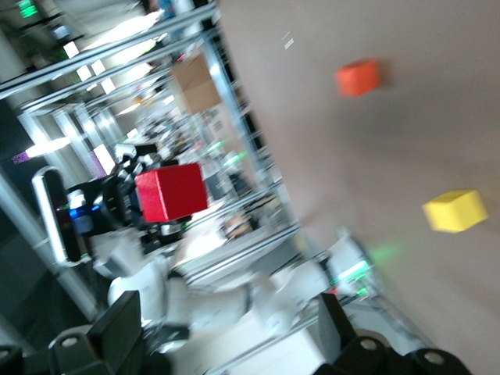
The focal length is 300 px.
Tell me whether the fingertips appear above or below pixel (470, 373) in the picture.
Above
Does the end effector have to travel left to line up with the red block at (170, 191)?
Yes
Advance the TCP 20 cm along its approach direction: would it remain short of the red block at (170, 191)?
No
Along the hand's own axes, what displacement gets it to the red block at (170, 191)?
6.3 cm left, then 4.3 cm up, then 12.2 cm forward
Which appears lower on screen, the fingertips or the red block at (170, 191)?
The fingertips
